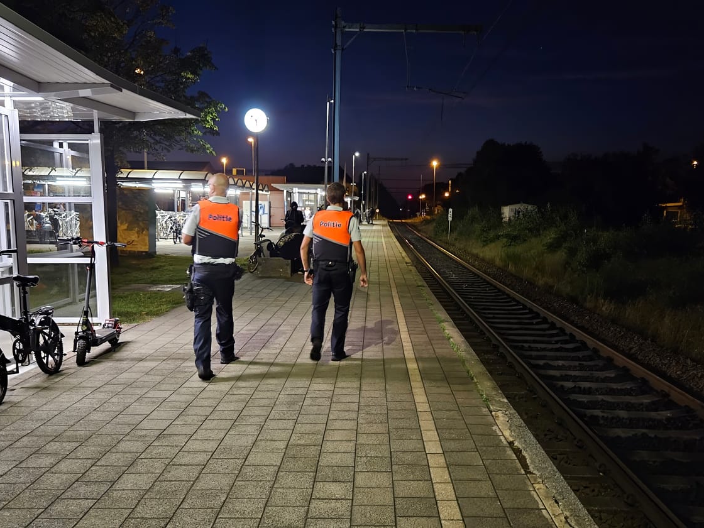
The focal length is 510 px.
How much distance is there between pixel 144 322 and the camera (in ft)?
27.3

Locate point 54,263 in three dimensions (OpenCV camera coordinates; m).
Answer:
(-4.21, -0.01, 7.27)

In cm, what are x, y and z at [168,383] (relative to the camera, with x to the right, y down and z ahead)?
(-195, 126, 543)

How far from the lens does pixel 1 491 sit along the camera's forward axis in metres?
3.38

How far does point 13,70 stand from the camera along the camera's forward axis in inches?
220

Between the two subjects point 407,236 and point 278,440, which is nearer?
point 278,440

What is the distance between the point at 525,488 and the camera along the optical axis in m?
3.45

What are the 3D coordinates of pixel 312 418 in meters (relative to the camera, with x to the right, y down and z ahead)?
(-0.35, 1.38, 4.55)

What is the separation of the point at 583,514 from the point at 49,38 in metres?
5.68

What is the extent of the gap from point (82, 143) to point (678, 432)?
8797mm

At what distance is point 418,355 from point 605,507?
3331 mm

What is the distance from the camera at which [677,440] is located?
447 centimetres

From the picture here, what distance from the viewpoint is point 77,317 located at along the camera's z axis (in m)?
8.09

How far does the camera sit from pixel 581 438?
4.36 meters

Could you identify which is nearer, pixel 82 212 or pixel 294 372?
pixel 294 372

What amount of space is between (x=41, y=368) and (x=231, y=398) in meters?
2.24

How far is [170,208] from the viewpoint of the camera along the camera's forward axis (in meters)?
45.1

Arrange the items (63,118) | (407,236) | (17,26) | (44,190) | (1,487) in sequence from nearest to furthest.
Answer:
(1,487)
(17,26)
(63,118)
(44,190)
(407,236)

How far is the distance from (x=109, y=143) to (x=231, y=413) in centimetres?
1282

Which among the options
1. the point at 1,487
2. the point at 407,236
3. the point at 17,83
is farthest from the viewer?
the point at 407,236

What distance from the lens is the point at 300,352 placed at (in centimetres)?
668

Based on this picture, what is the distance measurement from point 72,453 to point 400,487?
249cm

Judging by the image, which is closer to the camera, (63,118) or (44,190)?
(63,118)
